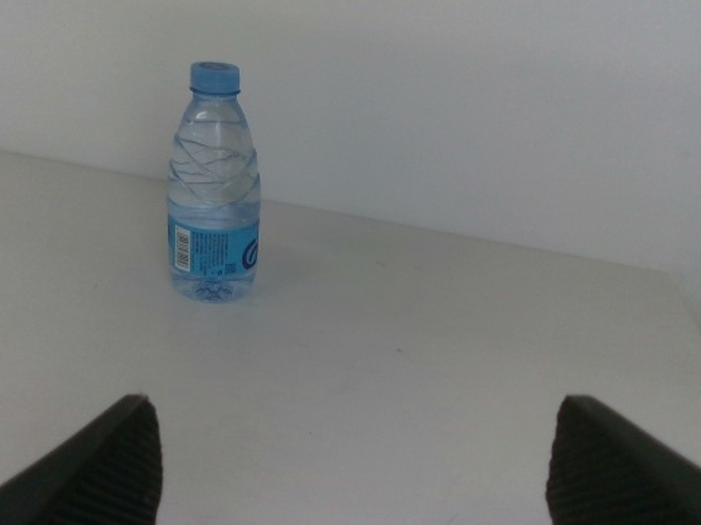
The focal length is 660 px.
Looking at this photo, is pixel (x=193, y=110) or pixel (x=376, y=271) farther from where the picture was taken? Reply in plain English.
Pixel (x=376, y=271) is farther.
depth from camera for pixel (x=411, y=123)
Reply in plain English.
Pixel (x=411, y=123) sits about 61.3 centimeters away.
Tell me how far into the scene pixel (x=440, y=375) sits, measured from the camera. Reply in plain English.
Depth: 43.9 centimeters.
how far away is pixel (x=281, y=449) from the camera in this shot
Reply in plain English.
About 35.7 centimeters.
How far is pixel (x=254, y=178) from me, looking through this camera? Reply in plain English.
45.8 centimeters from the camera.
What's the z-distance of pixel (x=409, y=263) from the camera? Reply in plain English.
About 58.3 centimeters from the camera.
